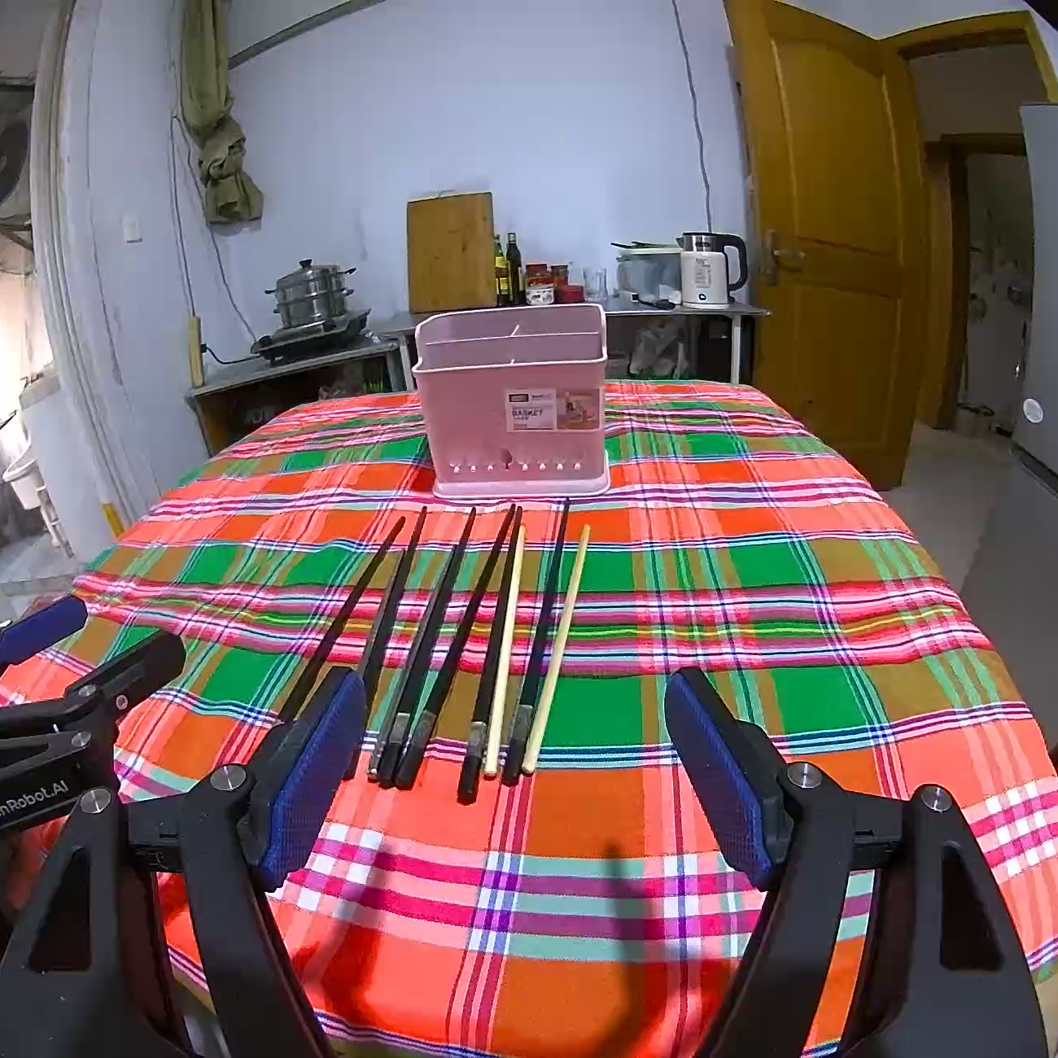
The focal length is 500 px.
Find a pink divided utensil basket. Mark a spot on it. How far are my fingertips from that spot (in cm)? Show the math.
Where the fingertips would meet: at (515, 684), depth ≈ 12.9 cm
Pink divided utensil basket: at (512, 383), depth ≈ 35.8 cm
Forward = object depth - fingertip depth = 35.8 - 12.9 = 22.9 cm
Right of the fingertips ≈ 0.0 cm
Down from the fingertips ≈ -15.7 cm
Straight-line distance = sqrt(forward^2 + right^2 + down^2) = sqrt(22.9^2 + 0.0^2 + (-15.7)^2) = 27.8 cm
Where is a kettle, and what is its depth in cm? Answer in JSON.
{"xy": [706, 288], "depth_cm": 126.2}
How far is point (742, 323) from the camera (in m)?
1.406
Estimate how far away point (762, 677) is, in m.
0.219
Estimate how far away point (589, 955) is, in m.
0.125
